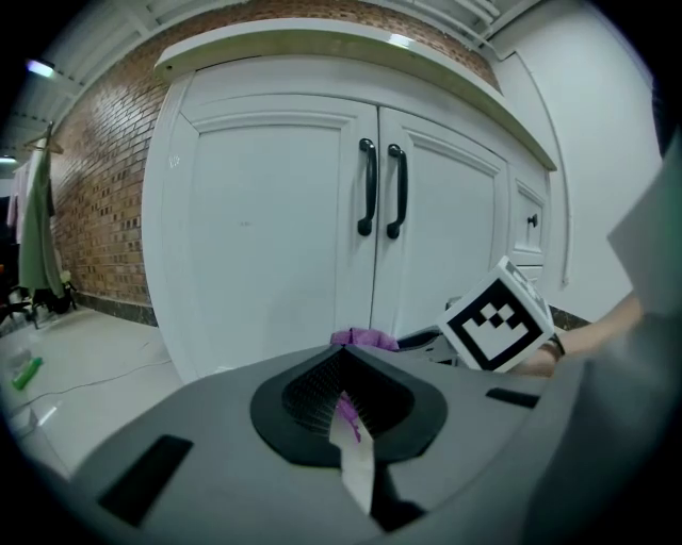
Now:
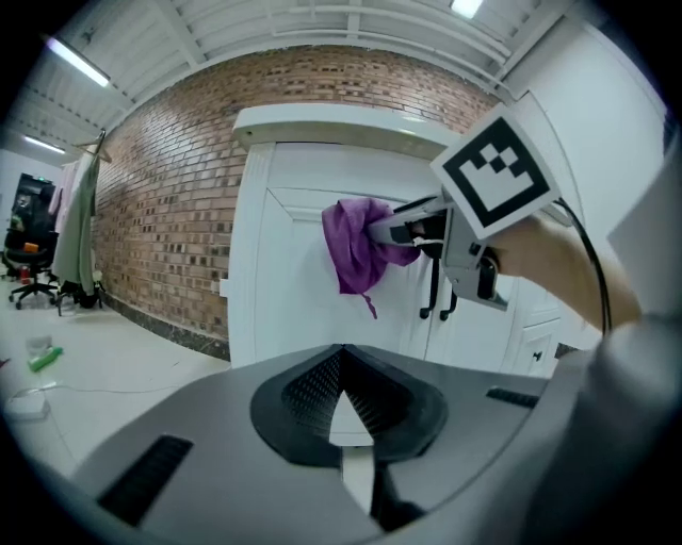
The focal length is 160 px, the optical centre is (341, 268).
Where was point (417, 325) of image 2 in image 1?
[356, 242]
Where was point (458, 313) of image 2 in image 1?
[412, 231]
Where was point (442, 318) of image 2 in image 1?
[391, 236]
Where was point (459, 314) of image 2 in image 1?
[413, 232]
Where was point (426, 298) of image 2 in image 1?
[364, 205]
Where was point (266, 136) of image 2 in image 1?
[186, 66]
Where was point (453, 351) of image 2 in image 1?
[412, 283]
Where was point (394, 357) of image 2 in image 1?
on the gripper
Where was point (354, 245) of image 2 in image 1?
moved
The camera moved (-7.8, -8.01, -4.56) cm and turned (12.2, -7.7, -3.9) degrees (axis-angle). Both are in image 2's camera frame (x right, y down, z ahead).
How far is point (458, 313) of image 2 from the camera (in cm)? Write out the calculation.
Match in image 1: (412, 231)
Lens distortion: too large to triangulate
Estimated depth ≈ 24.5 cm
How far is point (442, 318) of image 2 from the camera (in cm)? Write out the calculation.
Match in image 1: (391, 236)
Lens distortion: too large to triangulate
Estimated depth ≈ 23.8 cm
